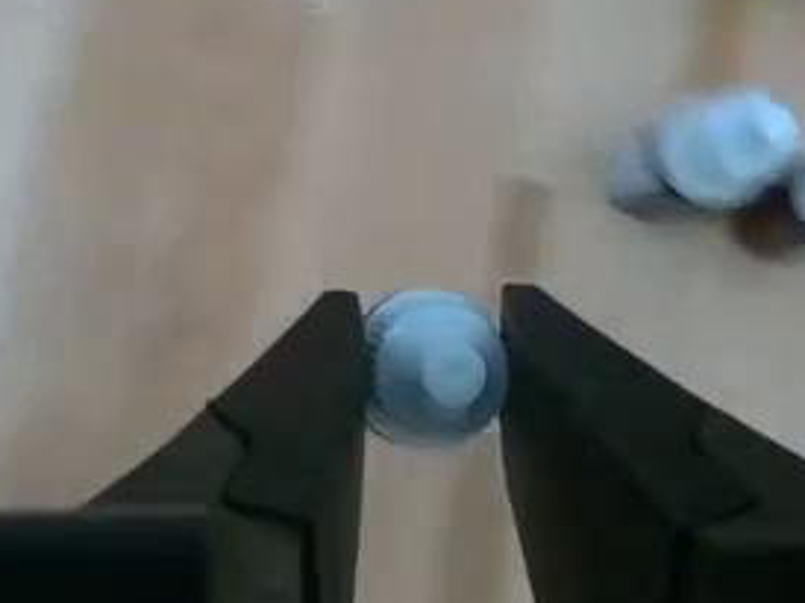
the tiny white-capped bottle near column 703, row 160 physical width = 0.018 m
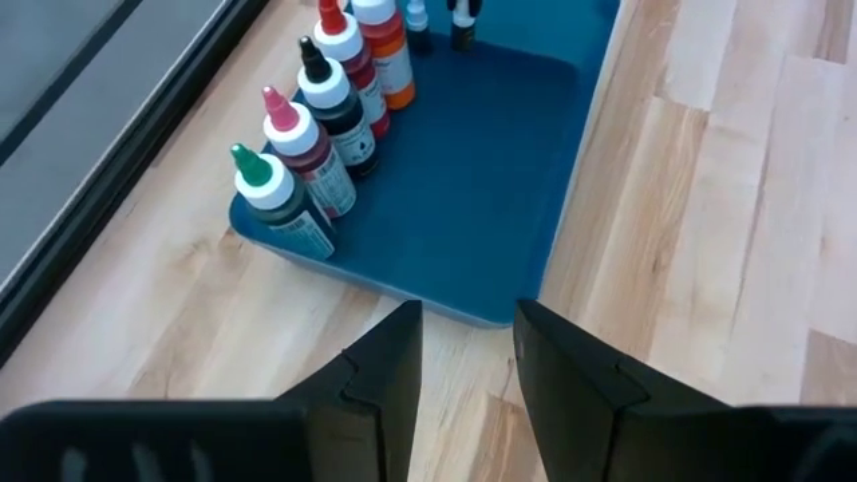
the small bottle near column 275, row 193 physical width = 0.031 m
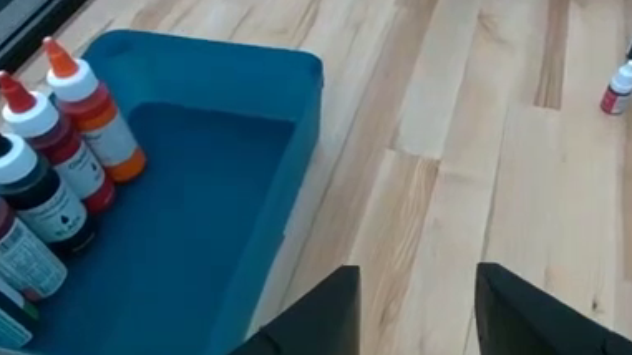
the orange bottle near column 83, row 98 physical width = 0.031 m
